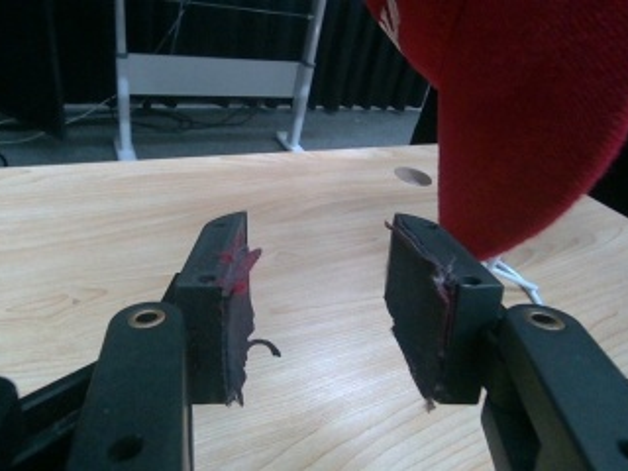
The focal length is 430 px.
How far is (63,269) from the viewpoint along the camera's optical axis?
0.300 meters

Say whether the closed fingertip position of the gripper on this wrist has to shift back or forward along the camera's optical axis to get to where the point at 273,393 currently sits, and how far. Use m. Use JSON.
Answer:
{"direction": "forward", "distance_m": 0.146}

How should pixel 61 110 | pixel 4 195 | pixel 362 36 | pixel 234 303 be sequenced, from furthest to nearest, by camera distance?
pixel 362 36, pixel 61 110, pixel 4 195, pixel 234 303

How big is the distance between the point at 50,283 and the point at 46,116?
4.610 ft

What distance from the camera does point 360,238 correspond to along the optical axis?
0.418 metres

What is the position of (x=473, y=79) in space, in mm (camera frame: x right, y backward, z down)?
(46, -127, -45)

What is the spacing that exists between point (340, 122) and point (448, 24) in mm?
2315

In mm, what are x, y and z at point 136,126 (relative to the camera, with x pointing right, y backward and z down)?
(-807, -1874, -494)

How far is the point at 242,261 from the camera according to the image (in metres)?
0.089

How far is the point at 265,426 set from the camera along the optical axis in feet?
0.783

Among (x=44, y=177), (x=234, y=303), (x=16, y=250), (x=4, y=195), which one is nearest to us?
(x=234, y=303)

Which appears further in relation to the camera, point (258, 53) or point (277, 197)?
point (258, 53)

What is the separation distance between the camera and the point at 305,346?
29.4 cm

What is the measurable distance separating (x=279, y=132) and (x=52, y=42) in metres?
1.101

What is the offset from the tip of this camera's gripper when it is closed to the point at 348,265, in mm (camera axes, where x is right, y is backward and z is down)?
(28, -267, 25)

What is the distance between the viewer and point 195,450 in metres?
0.218

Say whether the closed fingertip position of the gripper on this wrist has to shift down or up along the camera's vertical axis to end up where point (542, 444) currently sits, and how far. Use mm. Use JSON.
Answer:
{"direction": "down", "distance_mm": 25}

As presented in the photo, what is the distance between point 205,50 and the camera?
1.790 meters

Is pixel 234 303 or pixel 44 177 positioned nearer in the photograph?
pixel 234 303

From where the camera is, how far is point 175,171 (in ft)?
1.476

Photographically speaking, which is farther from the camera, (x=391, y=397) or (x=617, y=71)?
(x=391, y=397)

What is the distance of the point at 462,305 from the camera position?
0.255 feet

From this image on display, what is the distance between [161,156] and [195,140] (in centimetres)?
22.7

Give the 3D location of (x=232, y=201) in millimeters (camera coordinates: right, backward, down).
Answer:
(-83, -425, -35)

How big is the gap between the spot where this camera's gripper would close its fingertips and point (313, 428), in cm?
17.2

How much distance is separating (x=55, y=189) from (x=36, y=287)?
0.437ft

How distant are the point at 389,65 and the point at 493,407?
8.537 ft
